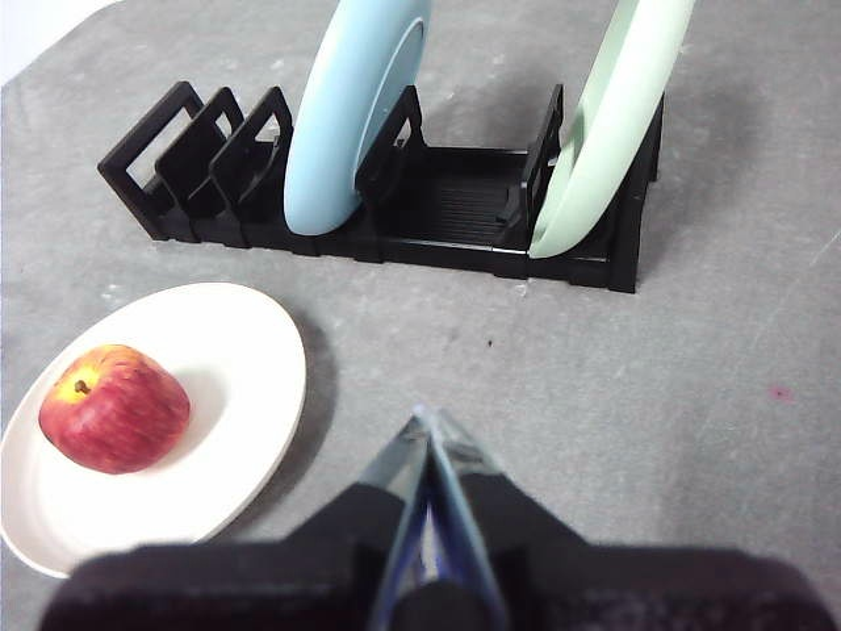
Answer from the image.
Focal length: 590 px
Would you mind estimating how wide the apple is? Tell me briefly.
Edge to edge, the apple spans 0.074 metres.
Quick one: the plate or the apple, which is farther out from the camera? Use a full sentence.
Between the apple and the plate, the one lying at greater depth is the plate.
